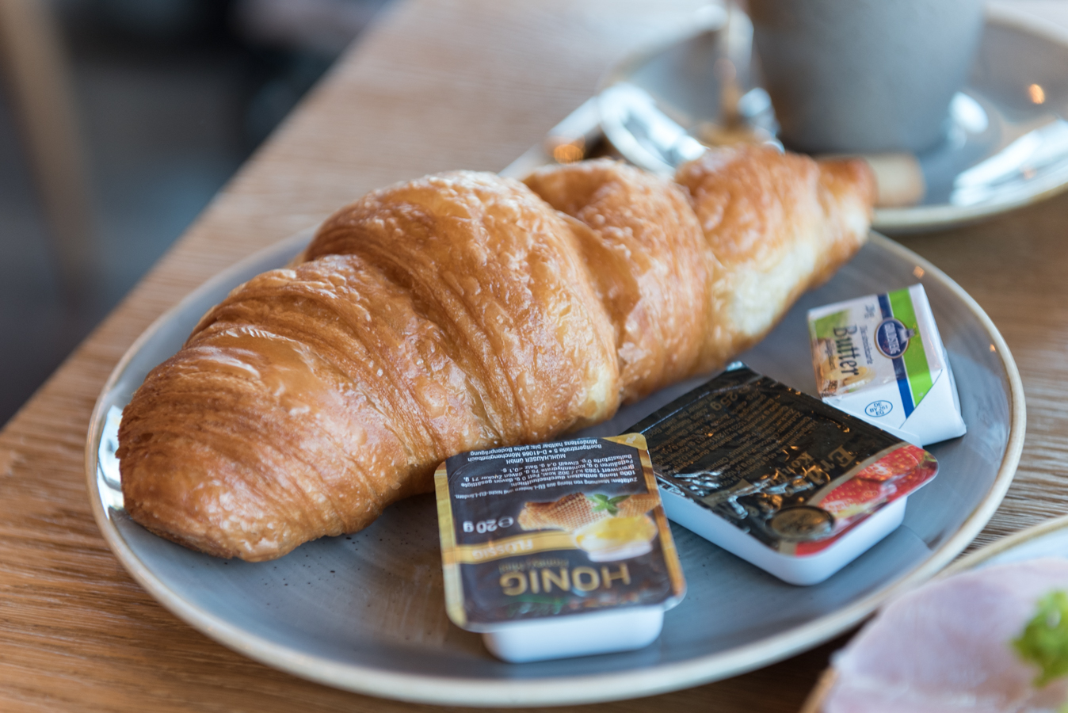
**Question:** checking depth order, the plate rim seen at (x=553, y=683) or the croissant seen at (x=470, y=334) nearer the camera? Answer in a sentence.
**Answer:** The nearer one is the plate rim.

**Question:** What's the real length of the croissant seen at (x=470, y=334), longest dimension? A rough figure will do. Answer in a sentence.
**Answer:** My estimate is 7 in.

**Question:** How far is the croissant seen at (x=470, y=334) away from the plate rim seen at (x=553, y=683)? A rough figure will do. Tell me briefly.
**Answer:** Best guess: 4 in.

